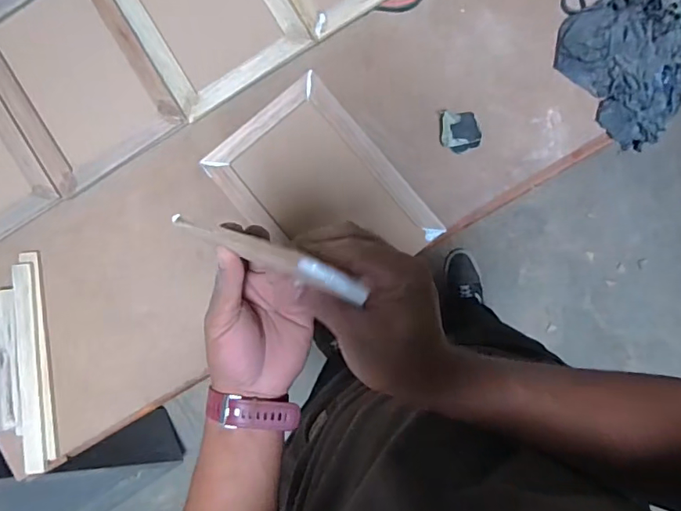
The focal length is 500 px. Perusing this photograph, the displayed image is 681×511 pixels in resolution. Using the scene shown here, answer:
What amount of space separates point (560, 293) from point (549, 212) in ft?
0.776

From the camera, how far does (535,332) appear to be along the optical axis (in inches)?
56.14

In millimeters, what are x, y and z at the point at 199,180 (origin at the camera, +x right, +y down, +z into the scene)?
(-205, -109, 723)

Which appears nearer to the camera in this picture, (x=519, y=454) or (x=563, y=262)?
(x=519, y=454)

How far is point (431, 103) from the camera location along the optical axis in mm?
712

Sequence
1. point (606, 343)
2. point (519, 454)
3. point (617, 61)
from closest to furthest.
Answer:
point (519, 454) → point (617, 61) → point (606, 343)

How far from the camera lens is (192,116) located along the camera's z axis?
27.57 inches

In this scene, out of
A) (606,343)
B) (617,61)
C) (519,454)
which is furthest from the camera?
(606,343)

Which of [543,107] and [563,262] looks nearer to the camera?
[543,107]

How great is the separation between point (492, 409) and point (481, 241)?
117.1 cm

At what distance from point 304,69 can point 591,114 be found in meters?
0.402

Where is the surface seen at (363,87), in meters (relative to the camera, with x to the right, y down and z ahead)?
(0.033, -0.241, 0.711)

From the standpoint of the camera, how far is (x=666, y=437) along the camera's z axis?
1.100ft

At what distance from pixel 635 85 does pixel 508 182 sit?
0.198 m

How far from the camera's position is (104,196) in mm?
705

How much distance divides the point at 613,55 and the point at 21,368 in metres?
0.919

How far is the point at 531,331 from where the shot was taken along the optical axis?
1.424 metres

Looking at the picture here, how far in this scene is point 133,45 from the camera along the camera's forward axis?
0.700 meters

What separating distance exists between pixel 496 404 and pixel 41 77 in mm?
746

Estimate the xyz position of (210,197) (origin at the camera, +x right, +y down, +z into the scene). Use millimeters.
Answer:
(-192, -86, 729)

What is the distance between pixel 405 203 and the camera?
699 millimetres

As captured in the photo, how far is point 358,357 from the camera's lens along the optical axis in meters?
0.321

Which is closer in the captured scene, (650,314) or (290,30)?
(290,30)
